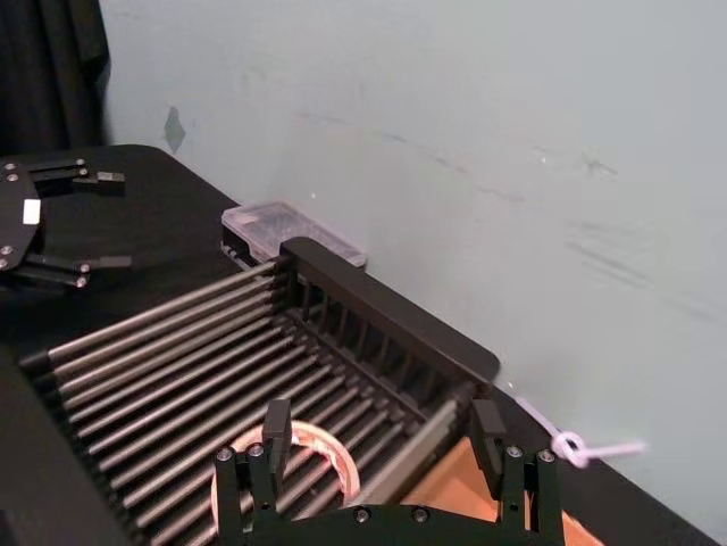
Can you tell how far the white tape @ (329, 451) is from the camera? In cm, please.
31.4 centimetres
Looking at this photo, what's the depth of pixel (644, 526)? In cm, please.
32.6 centimetres
Verify: pixel (224, 478) has smaller depth from the camera than pixel (295, 152). Yes or no?
Yes
